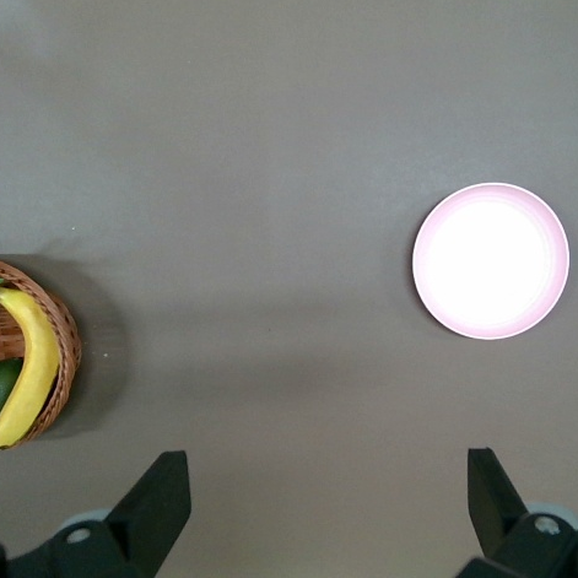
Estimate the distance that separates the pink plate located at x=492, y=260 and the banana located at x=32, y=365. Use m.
0.578 meters.
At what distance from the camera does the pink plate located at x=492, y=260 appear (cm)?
60.3 centimeters.
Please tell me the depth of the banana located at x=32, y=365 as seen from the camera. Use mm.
566 millimeters.
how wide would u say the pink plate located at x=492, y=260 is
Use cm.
19.8 centimeters.
